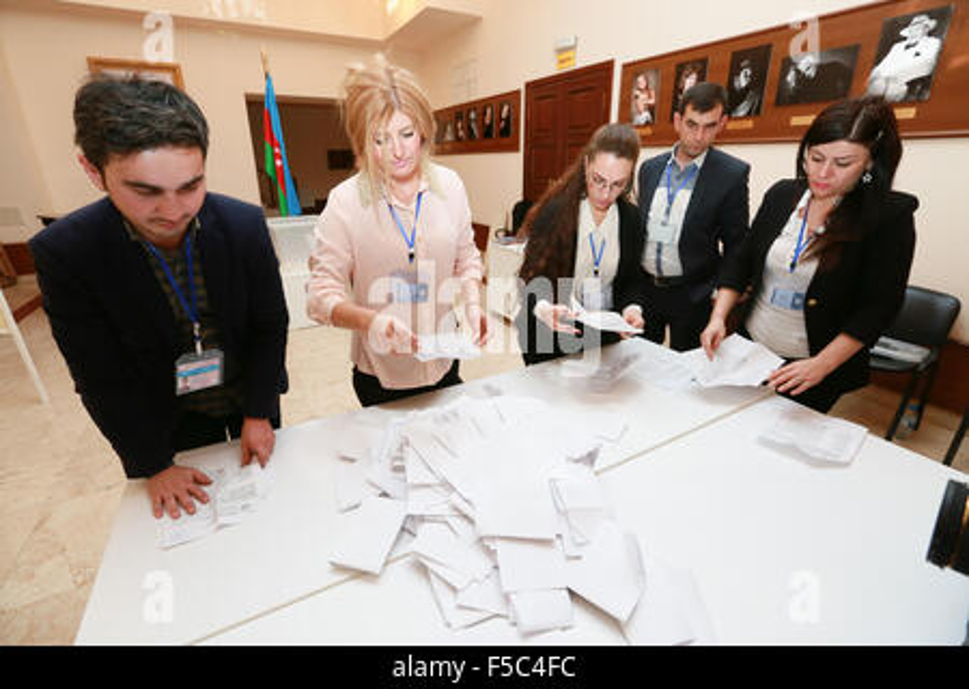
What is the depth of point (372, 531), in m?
0.852
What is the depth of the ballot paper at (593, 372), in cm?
152.0
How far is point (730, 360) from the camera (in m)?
1.380
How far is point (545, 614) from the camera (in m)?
0.724
